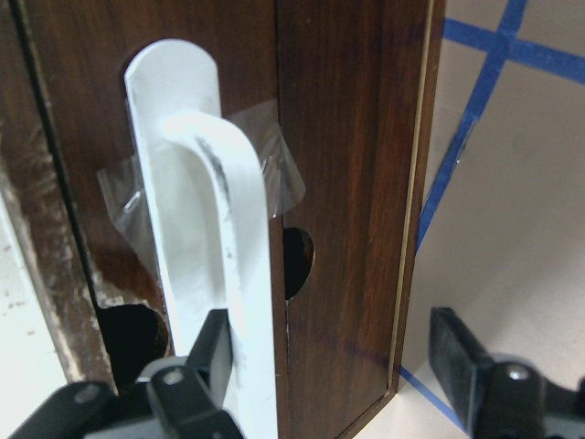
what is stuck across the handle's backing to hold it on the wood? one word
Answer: tape
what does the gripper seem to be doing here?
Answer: it seems to be grabbing the handle to open a wooden door or drawer.
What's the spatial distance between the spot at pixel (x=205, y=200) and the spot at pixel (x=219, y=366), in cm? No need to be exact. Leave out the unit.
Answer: 5
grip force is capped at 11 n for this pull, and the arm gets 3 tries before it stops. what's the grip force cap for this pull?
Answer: 11 n
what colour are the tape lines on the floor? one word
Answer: blue
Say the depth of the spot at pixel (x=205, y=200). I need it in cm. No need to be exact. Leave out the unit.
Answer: 14
